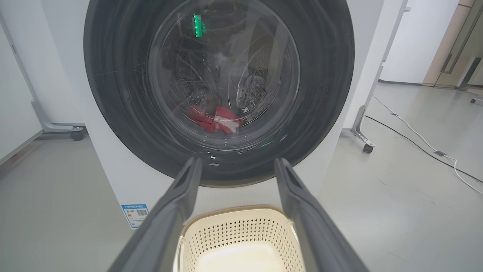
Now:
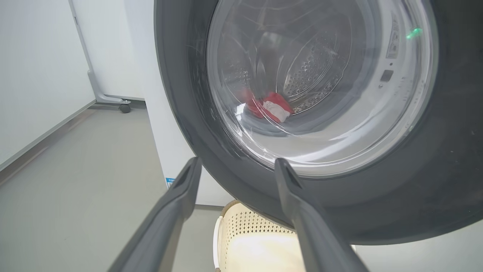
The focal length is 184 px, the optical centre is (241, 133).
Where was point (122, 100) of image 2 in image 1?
[73, 127]
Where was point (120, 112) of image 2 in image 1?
[72, 140]
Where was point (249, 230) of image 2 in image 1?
[215, 245]
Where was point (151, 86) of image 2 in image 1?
[92, 112]
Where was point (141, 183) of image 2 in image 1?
[98, 215]
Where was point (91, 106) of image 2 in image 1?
[38, 137]
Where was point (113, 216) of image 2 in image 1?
[68, 255]
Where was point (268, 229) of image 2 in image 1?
[235, 240]
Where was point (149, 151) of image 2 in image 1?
[106, 178]
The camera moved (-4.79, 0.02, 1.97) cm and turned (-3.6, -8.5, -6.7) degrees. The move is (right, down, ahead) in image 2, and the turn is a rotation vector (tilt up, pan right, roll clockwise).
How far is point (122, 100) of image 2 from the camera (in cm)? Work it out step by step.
Match in image 1: (73, 127)
Lens distortion: too large to triangulate
Depth by eye ≈ 101.1 cm
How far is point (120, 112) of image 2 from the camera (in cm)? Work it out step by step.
Match in image 1: (72, 140)
Lens distortion: too large to triangulate
Depth by eye ≈ 101.7 cm
